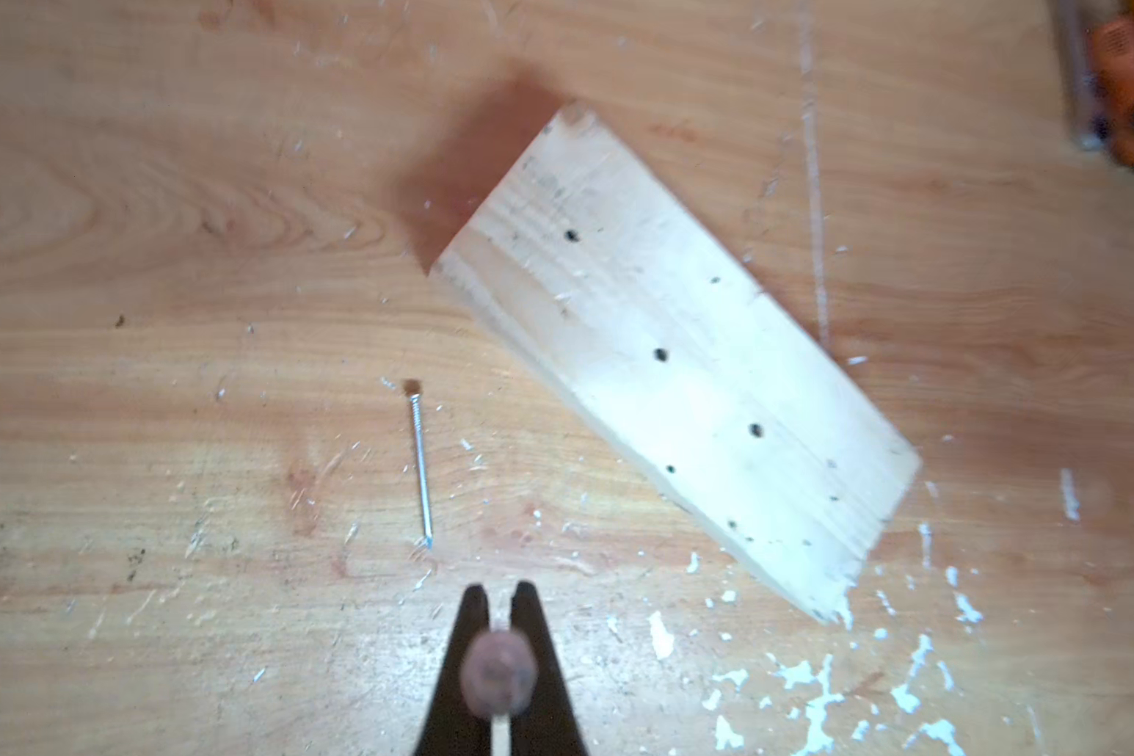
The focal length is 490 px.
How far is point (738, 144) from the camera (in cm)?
24.1
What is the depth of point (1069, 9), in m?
0.291
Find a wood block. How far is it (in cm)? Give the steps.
Position in the image: (580, 263)
Opposite edges: (500, 183), (878, 539)
Apparent size = √((878 - 500)² + (539 - 183)²) = 519 px
True size ≈ 20.1 cm
Depth = focal length · true size / apparent size = 490 · 20.1 / 519 = 19.0 cm
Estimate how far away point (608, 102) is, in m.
0.227
